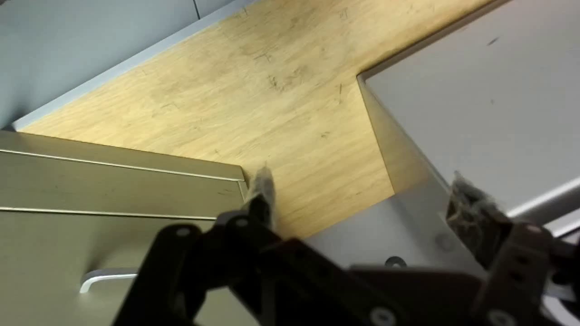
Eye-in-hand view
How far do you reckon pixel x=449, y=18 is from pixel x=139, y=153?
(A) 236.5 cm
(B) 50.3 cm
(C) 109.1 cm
B
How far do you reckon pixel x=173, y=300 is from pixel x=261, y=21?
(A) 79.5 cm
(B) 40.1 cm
B
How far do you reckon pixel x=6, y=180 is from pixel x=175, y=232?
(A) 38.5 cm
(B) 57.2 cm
A
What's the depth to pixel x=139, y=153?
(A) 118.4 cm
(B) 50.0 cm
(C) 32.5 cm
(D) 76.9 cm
B
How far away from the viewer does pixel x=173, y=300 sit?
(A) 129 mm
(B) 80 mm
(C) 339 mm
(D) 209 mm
B
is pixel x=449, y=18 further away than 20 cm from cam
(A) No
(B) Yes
B
